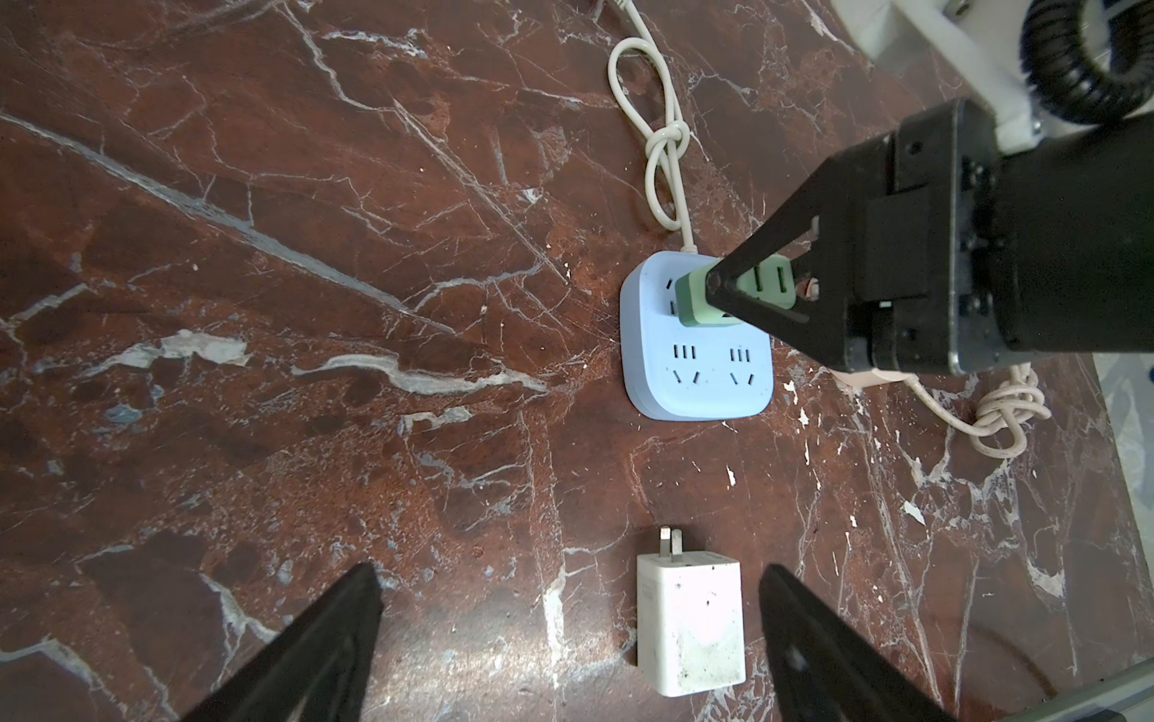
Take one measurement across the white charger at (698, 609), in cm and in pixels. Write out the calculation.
Actual size ≈ 5.8 cm
Edges: (636, 613), (741, 607)
Apparent size = √((741 - 636)² + (613 - 607)²) = 105 px
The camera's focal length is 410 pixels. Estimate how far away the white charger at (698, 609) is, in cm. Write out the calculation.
Distance = focal length · actual size / apparent size = 410 · 5.8 / 105 = 22.6 cm
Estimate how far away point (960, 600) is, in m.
0.336
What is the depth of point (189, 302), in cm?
18.5
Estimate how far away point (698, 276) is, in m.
0.222
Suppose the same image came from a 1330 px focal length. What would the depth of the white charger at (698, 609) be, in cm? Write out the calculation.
Distance = focal length · actual size / apparent size = 1330 · 5.8 / 105 = 73.5 cm
